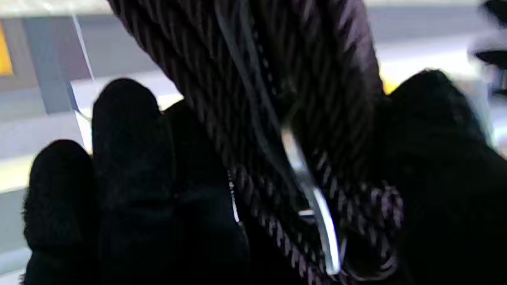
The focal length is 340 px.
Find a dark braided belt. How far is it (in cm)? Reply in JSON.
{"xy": [251, 31], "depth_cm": 7.1}
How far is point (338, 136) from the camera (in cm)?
7.6
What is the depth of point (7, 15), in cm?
34.7
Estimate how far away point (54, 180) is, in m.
0.082
